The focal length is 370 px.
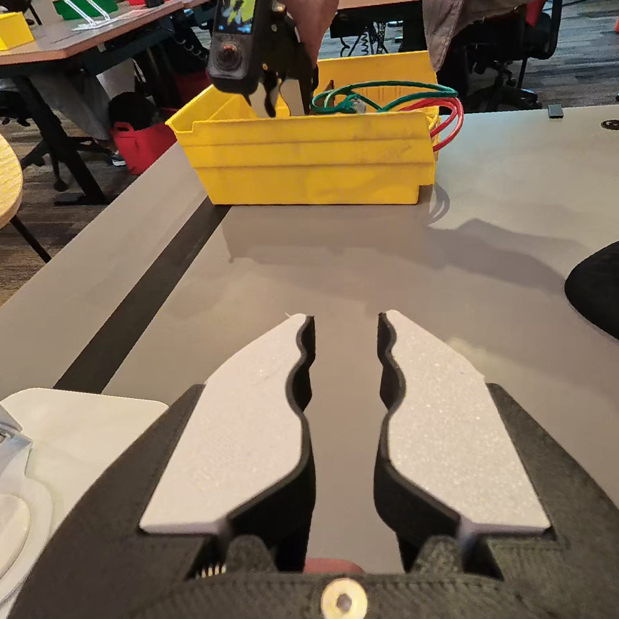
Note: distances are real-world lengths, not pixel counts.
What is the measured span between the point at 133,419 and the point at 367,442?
0.176 metres

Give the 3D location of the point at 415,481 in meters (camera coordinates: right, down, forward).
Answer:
(0.020, 0.032, 0.064)

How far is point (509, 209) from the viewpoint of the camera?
40.3 centimetres

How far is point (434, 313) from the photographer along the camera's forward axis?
1.021ft

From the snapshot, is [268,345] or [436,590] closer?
[436,590]

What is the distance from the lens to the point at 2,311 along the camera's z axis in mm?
424

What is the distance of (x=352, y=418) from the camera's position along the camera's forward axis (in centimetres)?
25.3

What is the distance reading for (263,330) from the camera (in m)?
0.334

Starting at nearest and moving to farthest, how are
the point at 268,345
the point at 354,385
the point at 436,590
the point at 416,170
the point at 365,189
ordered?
the point at 436,590 < the point at 268,345 < the point at 354,385 < the point at 416,170 < the point at 365,189

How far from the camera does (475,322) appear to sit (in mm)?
295

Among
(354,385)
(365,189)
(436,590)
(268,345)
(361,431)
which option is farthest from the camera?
(365,189)

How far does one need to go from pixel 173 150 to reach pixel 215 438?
28.15 inches

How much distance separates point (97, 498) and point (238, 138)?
42.6 centimetres

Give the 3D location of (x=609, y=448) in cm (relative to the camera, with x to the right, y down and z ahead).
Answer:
(18.6, 8.6, 20.3)

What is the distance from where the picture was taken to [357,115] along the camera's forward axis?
37.9cm

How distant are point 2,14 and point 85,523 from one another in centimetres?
271.8

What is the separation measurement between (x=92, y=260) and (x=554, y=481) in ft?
1.682

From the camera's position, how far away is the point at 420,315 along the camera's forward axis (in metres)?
0.313

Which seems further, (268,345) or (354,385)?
(354,385)

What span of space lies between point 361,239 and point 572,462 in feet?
1.178

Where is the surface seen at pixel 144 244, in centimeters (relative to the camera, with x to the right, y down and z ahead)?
(-19.3, -7.3, 47.8)

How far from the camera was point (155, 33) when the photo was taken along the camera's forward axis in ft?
7.896

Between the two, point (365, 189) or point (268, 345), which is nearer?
point (268, 345)
